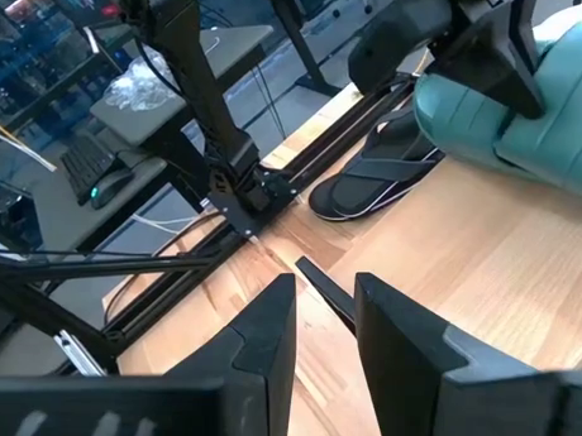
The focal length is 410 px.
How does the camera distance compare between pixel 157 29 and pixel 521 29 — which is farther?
pixel 157 29

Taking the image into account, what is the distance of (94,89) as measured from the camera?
3.348m

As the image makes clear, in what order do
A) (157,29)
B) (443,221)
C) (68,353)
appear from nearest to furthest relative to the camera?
1. (443,221)
2. (157,29)
3. (68,353)

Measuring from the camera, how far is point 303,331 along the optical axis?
0.547 meters

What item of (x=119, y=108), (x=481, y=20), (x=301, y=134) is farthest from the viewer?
(x=119, y=108)

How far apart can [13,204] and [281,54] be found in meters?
2.648

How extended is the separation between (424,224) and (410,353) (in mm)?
320

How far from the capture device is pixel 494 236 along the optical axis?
0.329 meters

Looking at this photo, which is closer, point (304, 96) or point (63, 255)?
point (63, 255)

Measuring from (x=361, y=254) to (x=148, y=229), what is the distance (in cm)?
243.6

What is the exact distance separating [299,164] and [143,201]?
0.439 m

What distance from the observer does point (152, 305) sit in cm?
72.4

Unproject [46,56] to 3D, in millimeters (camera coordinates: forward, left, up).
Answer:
(3176, 1906, 1261)

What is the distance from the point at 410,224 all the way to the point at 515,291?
0.112 meters

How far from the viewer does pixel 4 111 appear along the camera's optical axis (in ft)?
10.426

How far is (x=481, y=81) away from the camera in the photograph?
0.988ft

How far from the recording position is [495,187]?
0.361 metres

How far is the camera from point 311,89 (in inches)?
119.28

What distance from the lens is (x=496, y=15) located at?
269mm

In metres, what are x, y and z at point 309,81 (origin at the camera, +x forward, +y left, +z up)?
(3.117, -0.140, 1.035)

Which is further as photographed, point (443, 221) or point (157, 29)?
point (157, 29)

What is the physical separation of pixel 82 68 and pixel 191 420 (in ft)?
12.422

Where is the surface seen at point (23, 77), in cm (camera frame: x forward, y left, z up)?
(316.0, 207.4, 108.9)
